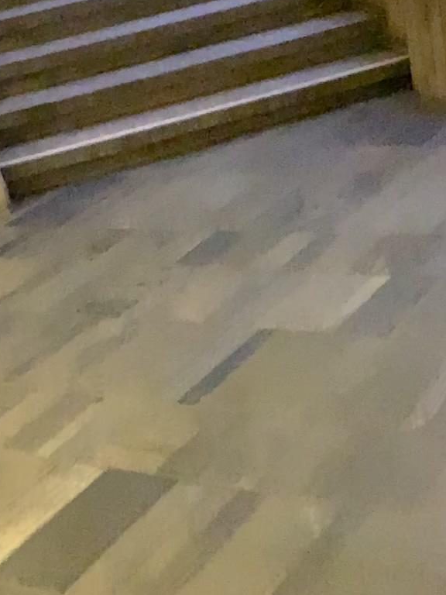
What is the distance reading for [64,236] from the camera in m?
4.49

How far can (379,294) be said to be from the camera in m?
3.51

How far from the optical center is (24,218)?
477 cm

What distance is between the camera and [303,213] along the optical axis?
14.0 ft

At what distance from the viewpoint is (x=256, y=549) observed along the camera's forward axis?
2450mm

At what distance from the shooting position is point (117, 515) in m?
2.66

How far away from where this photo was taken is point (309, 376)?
3.11 m

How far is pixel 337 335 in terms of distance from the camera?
3306 mm
